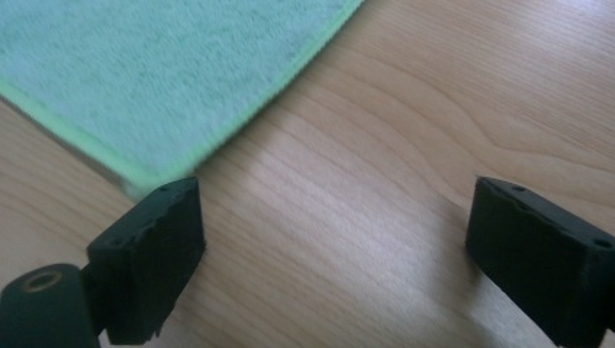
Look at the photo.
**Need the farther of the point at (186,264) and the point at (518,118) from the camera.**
the point at (518,118)

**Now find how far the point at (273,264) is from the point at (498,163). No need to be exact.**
86 mm

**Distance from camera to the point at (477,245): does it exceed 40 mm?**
yep

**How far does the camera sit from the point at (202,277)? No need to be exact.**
100 mm

